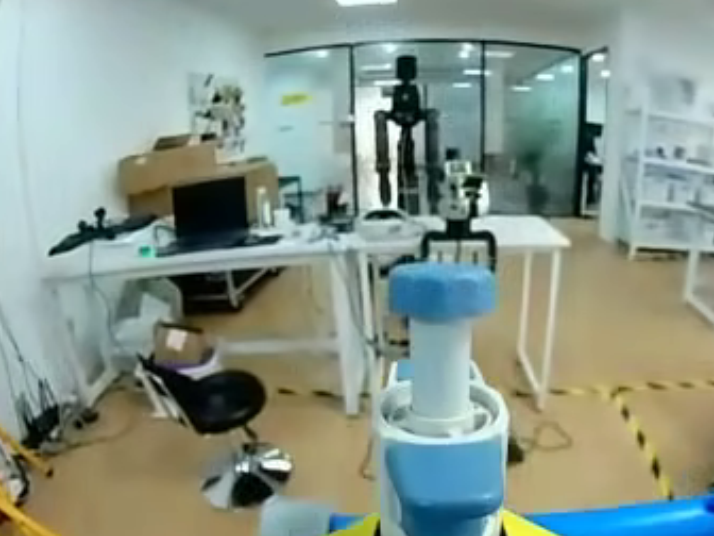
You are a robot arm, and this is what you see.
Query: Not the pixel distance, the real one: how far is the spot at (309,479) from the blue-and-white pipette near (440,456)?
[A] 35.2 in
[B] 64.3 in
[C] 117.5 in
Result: [B]
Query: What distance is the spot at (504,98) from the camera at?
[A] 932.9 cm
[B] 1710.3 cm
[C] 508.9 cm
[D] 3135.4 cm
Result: [C]
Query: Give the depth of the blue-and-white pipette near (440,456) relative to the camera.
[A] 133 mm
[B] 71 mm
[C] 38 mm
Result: [B]
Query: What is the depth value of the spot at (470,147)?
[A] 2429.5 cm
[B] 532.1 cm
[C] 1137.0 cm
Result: [B]
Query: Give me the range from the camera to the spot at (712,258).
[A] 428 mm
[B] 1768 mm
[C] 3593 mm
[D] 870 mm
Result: [C]
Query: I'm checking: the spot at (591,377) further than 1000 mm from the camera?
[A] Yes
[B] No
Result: [A]
